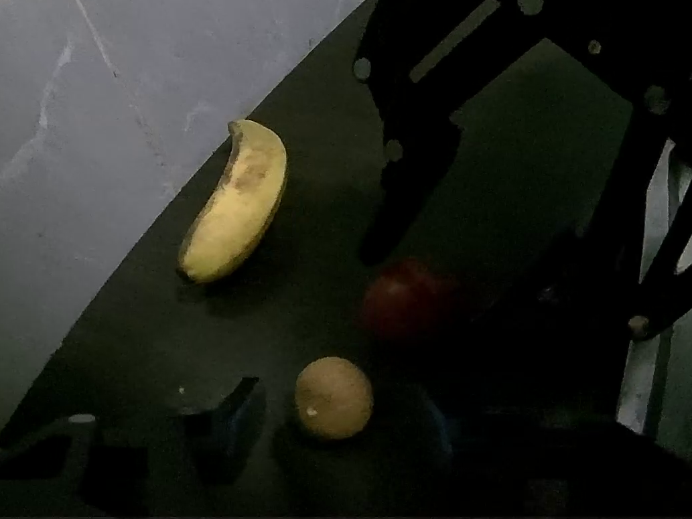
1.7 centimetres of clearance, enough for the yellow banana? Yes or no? no
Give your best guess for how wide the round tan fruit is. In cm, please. 2.5 centimetres
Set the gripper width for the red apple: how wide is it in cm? 3.0 centimetres
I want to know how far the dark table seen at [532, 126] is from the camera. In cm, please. 23.9 centimetres
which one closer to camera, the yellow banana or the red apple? the red apple
